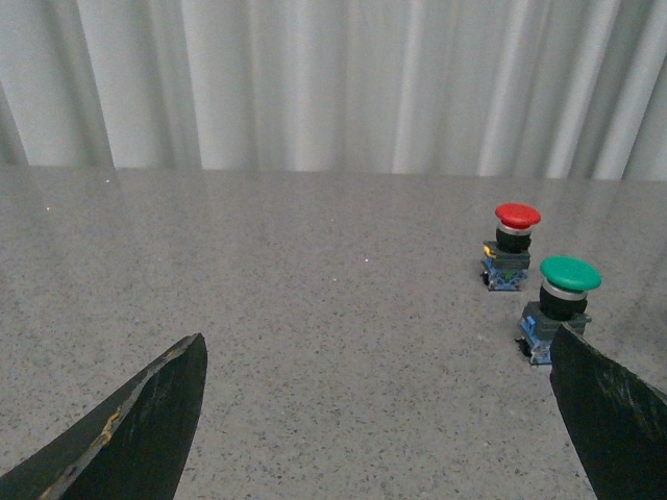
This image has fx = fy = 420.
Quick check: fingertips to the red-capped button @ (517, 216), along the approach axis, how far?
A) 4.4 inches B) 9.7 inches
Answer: B
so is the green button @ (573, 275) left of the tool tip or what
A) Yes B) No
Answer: B
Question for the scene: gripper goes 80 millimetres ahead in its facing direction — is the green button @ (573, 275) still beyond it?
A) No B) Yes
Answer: B
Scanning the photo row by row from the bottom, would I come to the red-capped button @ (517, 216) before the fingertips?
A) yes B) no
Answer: B
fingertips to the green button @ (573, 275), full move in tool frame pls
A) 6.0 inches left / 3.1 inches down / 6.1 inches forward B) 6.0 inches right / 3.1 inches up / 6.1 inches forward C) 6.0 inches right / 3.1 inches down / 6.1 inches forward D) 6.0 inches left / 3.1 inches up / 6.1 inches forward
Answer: C
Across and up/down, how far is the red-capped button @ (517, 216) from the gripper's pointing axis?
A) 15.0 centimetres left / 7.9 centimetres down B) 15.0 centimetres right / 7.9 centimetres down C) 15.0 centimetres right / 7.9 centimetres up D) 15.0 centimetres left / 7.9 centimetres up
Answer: B
